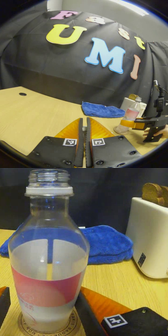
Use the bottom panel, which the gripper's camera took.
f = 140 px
As far as I can tell, the round coaster located at x=25, y=330 is 140 mm from the camera.
The spot at x=71, y=308 lies at roughly 121 mm from the camera.
The distance from the camera to the blue cloth located at x=109, y=244 is 326 mm.
Of the spot at x=55, y=218 and the spot at x=89, y=198, the one in front from the camera's view is the spot at x=55, y=218.
The blue cloth located at x=109, y=244 and the spot at x=27, y=174 sit about 348 mm from each other.
